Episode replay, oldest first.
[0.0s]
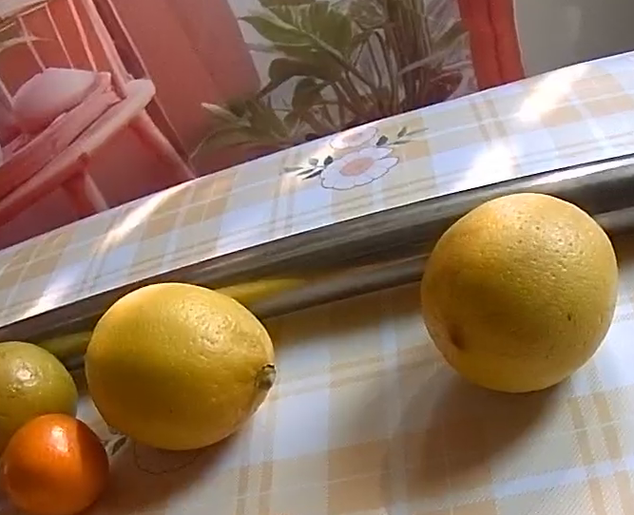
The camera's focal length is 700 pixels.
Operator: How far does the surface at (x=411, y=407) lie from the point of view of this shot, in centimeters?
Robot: 21.6
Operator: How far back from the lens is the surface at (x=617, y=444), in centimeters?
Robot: 17.9
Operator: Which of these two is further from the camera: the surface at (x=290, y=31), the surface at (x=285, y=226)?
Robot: surface at (x=290, y=31)
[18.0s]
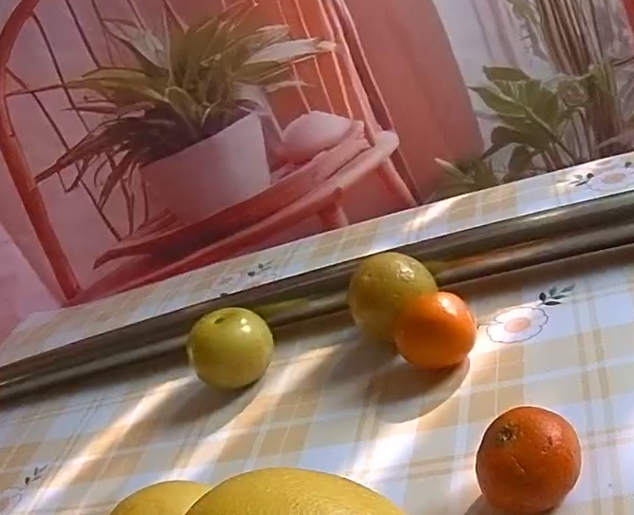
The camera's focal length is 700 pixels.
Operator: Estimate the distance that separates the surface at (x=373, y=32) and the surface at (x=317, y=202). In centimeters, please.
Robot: 21.2
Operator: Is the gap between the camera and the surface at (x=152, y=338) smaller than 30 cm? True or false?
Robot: false
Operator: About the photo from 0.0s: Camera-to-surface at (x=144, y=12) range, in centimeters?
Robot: 67.0
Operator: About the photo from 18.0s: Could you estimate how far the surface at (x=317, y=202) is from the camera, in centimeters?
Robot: 81.8
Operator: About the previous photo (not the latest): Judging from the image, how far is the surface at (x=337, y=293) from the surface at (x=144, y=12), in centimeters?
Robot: 52.2
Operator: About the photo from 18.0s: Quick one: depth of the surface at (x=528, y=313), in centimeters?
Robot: 34.5
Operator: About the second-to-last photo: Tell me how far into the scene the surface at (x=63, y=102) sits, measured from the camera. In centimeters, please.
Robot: 65.1
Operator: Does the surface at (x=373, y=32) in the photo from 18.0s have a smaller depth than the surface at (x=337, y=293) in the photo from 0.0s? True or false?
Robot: false
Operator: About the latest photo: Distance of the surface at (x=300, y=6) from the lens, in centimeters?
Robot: 76.0
